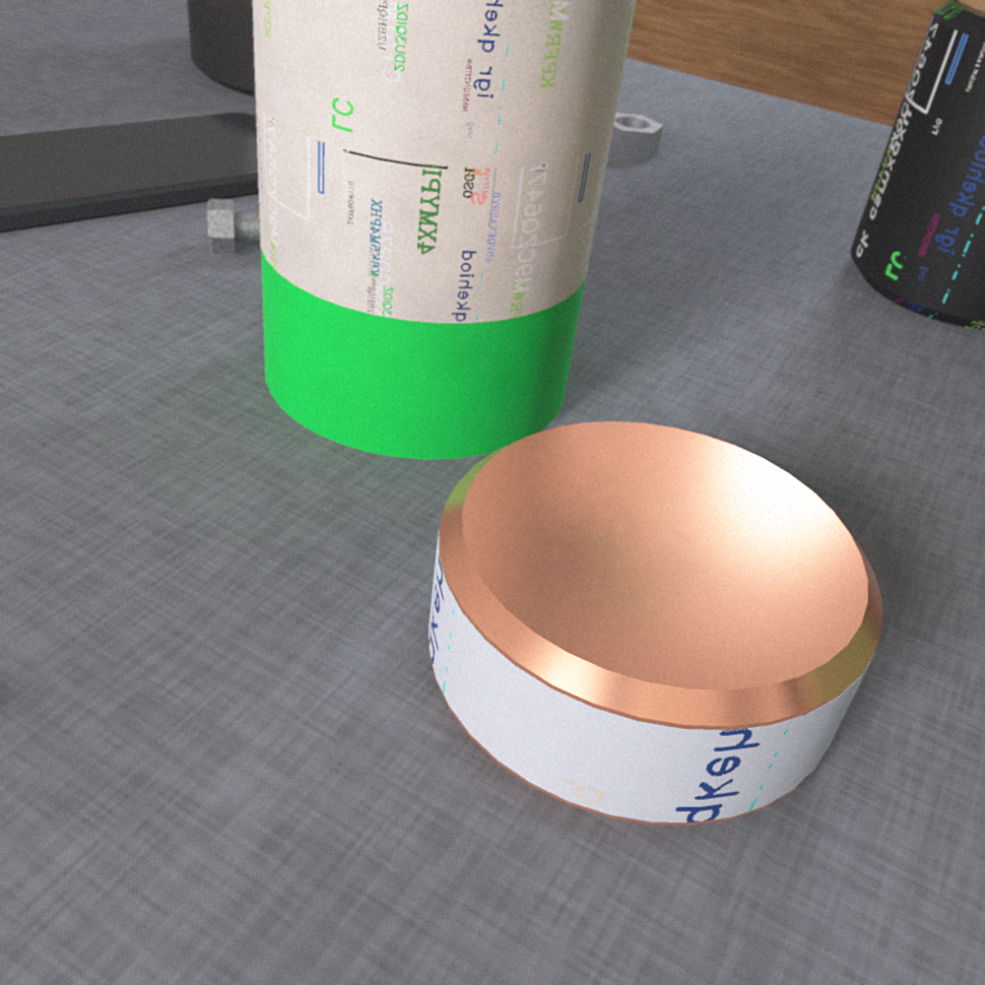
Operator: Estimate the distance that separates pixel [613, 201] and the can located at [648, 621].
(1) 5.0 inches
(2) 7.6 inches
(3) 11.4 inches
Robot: 3
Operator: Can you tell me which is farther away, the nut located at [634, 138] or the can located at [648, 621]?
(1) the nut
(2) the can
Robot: 1
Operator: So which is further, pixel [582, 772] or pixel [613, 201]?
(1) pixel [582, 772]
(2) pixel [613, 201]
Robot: 2
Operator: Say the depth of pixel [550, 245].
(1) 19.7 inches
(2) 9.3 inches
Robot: 2
